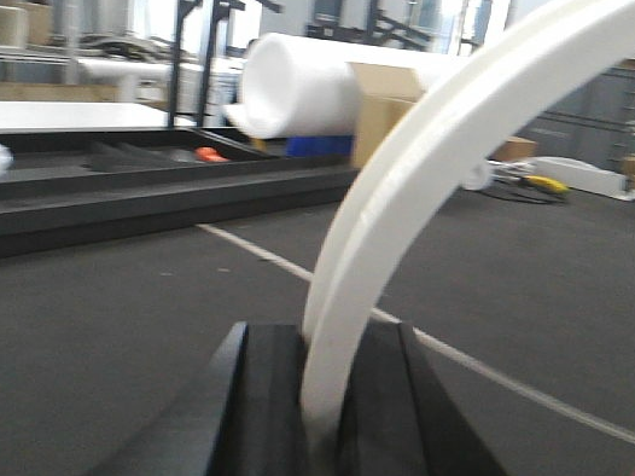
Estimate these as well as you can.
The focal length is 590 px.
> depth from camera for the surface at 28,209
Tell me briefly.
35.7 inches, roughly.
> Are the camera and the PVC pipe at 447,134 less than 8 inches apart?
yep
> I want to know how far the foam roll at 312,80 is from the camera. Tell me briefly.
Around 71.8 inches.
> What distance is the surface at 197,137 from the camera at? Answer in a sentence.
It's 79.5 inches away.
